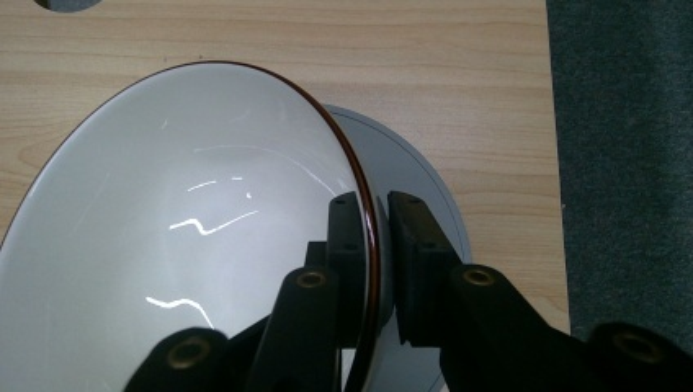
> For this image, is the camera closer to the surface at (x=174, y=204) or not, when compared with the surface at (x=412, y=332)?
No.
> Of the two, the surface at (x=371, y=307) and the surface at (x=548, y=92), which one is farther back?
The surface at (x=548, y=92).
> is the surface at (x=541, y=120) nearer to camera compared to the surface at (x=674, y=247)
Yes.
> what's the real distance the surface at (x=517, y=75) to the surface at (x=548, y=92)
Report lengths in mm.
Approx. 17 mm.
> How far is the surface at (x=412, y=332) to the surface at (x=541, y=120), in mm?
Approx. 144 mm.
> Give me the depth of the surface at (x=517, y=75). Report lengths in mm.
Approx. 179 mm.
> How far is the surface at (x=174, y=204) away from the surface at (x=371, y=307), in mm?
Approx. 130 mm.
